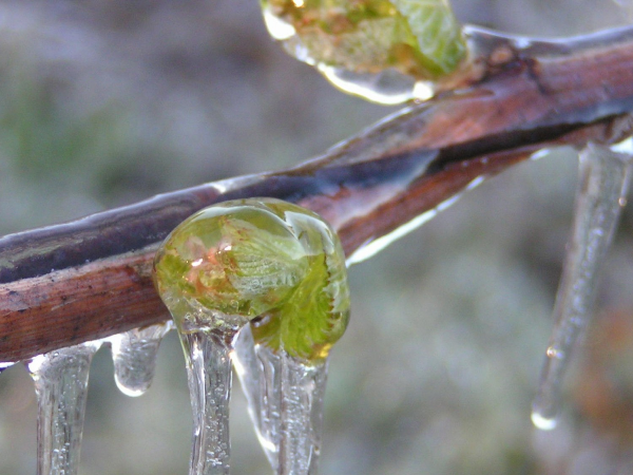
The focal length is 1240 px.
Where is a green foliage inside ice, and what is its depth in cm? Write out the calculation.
Pixel: (256, 274)
Opposite edges: (159, 251), (349, 302)
Apparent size = sqrt((349 - 159)**2 + (302 - 251)**2) = 197 px
True size ~ 1.6 cm
Distance from the camera = focal length * true size / apparent size = 1240 * 1.6 / 197 = 10.1 cm
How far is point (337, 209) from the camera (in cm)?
11.4
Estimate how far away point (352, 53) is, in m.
0.13
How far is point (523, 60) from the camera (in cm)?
12.5
